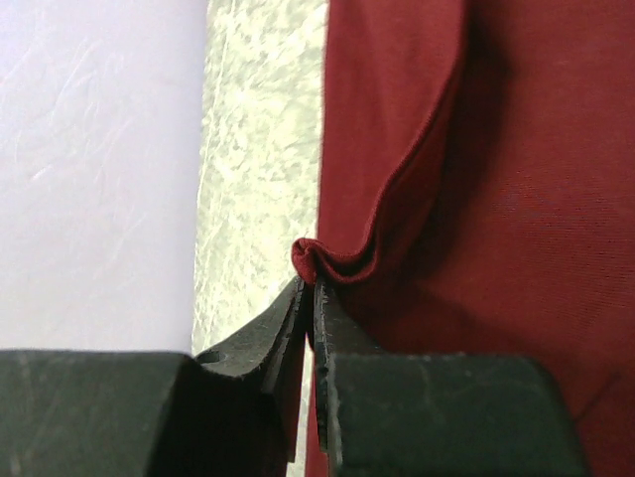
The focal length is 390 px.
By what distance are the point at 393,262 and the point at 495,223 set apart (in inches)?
1.59

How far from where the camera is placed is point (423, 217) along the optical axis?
14.7cm

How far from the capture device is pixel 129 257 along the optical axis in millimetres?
528

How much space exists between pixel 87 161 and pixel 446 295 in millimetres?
468

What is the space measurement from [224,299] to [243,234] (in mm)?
98

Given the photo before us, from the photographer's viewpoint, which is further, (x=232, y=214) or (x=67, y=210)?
(x=67, y=210)

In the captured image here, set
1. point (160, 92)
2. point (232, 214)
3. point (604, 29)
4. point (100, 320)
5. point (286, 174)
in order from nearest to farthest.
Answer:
point (604, 29)
point (286, 174)
point (232, 214)
point (160, 92)
point (100, 320)

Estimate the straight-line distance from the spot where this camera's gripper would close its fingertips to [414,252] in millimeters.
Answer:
42

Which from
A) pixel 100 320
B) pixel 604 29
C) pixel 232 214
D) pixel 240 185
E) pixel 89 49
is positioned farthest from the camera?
pixel 100 320

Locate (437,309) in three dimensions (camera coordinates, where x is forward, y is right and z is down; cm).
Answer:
(14.4, 4.1, 2.7)

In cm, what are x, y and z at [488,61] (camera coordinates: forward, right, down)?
(12.6, 5.3, -5.7)

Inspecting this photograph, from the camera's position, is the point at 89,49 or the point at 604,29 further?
the point at 89,49

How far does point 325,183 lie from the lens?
0.671ft

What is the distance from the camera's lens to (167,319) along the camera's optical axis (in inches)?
23.33

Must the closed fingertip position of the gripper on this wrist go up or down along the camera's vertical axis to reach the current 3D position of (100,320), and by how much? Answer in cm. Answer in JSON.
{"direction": "down", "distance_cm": 10.0}

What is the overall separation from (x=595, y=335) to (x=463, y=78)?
9.0 centimetres

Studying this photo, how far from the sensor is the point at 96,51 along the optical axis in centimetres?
42.2

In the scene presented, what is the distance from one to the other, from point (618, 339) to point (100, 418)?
0.117 m

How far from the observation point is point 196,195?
1.740ft

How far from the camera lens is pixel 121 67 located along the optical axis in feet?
1.438

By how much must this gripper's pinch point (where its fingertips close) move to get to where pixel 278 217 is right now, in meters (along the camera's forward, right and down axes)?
(0.142, -0.030, -0.033)

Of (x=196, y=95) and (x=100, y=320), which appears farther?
(x=100, y=320)

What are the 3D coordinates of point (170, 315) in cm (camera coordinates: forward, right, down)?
(59.3, -23.7, 12.0)

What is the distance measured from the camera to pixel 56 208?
1.515ft

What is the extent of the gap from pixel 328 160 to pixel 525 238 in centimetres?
11.0

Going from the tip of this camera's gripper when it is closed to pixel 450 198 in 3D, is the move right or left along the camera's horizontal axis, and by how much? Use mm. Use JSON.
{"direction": "right", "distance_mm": 50}

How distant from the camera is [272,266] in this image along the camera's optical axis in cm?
30.6
